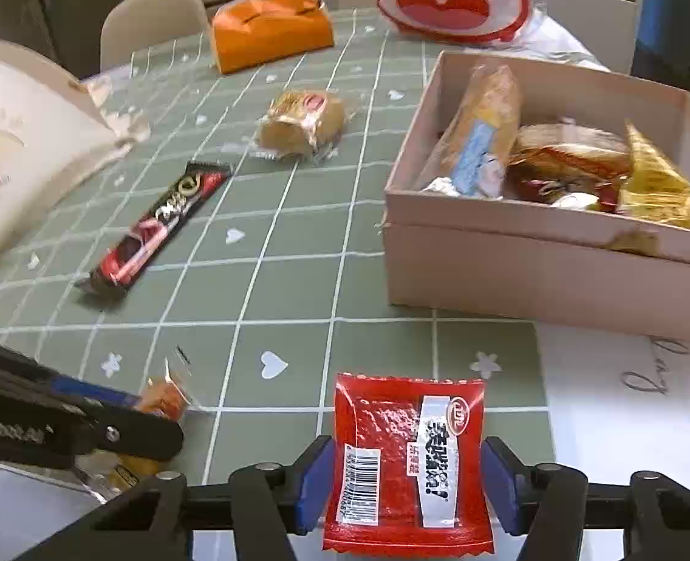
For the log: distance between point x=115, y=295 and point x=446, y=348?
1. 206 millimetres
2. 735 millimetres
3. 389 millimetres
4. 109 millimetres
1. 206 millimetres
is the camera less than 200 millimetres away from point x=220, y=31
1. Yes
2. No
2. No
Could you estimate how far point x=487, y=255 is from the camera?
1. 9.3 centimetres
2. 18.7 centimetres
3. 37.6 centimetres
2. 18.7 centimetres
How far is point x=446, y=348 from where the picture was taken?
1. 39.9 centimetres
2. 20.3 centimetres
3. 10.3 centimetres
2. 20.3 centimetres
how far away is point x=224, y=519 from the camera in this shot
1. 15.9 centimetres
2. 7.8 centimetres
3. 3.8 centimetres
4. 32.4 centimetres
2. 7.8 centimetres
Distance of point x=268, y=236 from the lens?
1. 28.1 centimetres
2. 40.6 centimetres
1. 28.1 centimetres
